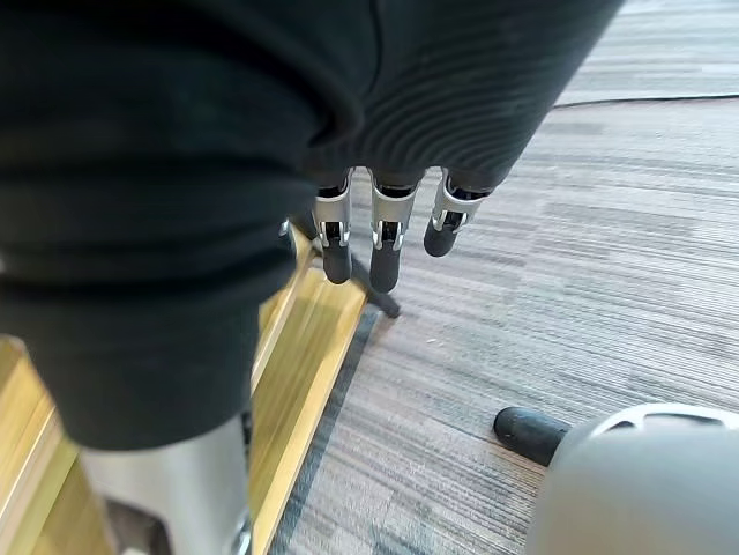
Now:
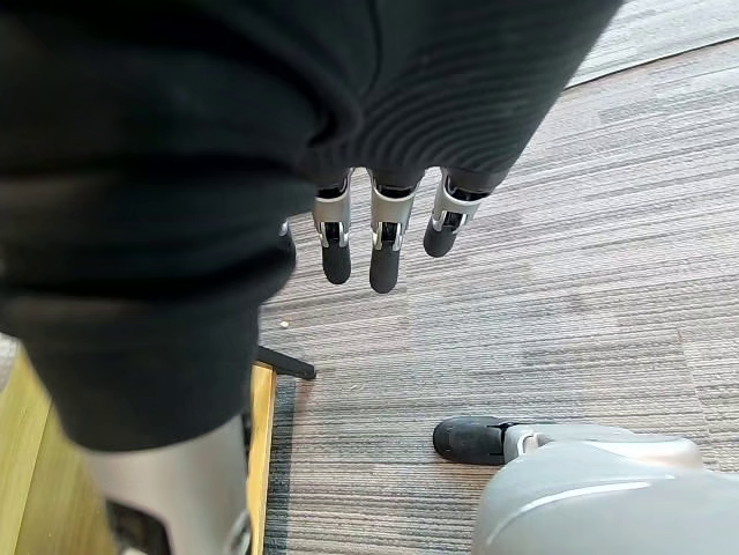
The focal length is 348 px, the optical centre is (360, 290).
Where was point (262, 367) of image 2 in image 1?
[358, 288]
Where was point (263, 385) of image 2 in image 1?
[353, 306]
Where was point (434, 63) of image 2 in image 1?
on the gripper
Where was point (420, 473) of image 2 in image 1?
[469, 444]
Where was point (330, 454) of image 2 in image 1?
[388, 392]
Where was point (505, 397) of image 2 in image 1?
[589, 410]
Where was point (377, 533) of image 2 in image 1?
[408, 476]
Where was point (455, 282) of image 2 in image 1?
[583, 275]
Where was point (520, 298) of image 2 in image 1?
[653, 319]
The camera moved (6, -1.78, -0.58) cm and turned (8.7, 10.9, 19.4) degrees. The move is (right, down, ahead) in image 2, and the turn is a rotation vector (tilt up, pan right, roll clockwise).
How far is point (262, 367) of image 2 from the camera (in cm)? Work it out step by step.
In image 1: (358, 288)
Lens distortion: small
Without the rotation = (358, 288) rotated by (-8.7, -10.9, -19.4) degrees = (300, 353)
Parallax in x = 300 - 262 = 38 px
Pixels from centre = 300 - 360 = -60 px
Depth = (focal length · move right - pixels from centre · move ahead) / parallax = (348 · 6 - (-60) · (-0.58)) / 38 = (2088 - 34.8) / 38 = 2053.2 / 38 = 54.0 cm
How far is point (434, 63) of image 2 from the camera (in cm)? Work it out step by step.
In image 1: it moves with the camera, so can't triangulate
Depth by eye ≈ 4.7 cm
